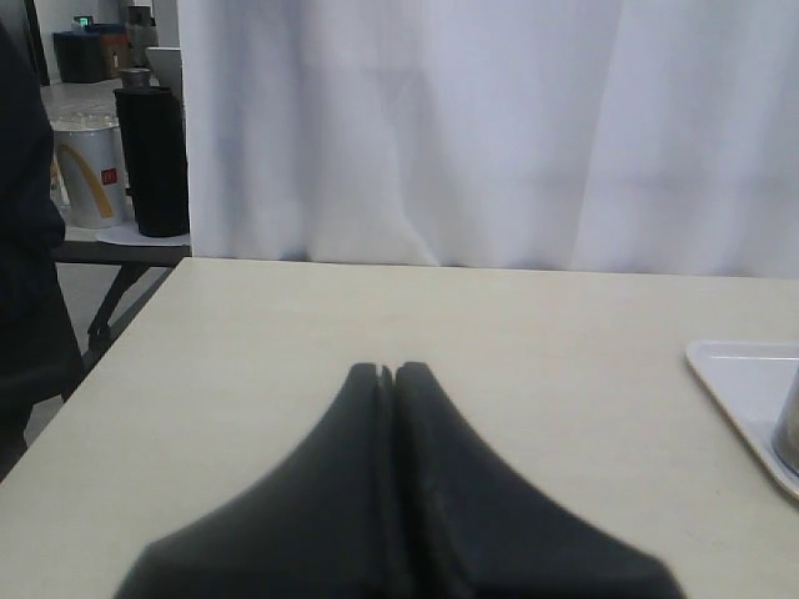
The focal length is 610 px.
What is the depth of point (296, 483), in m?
0.073
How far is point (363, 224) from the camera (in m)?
0.657
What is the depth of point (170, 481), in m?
0.386
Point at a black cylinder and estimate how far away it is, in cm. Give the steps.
Location: (151, 121)
Edges: (145, 88), (166, 236)
Span in the image = √((166 − 145)² + (236 − 88)²) = 149 px
Actual span ≈ 18.0 cm
Depth = focal length × actual span ÷ span in the image = 610 × 18.0 ÷ 149 = 73.7 cm
